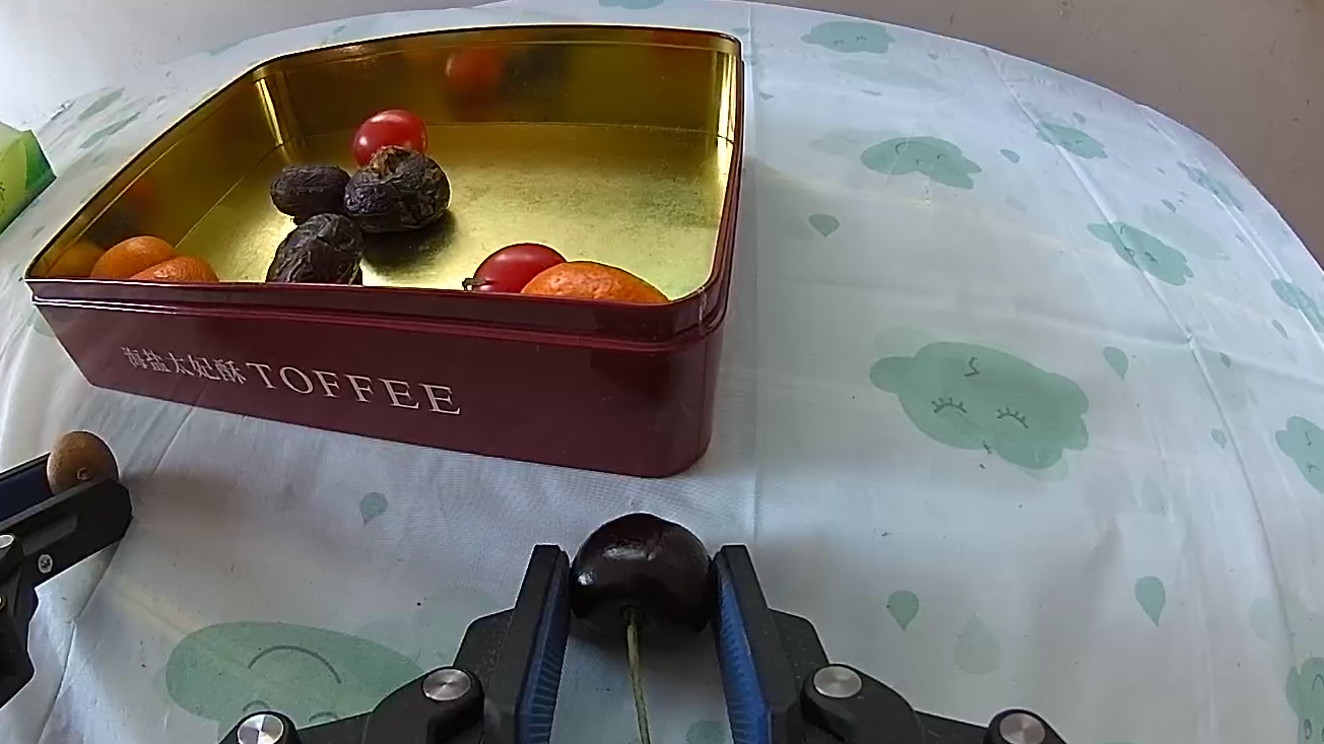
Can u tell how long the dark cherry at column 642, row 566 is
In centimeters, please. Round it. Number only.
3
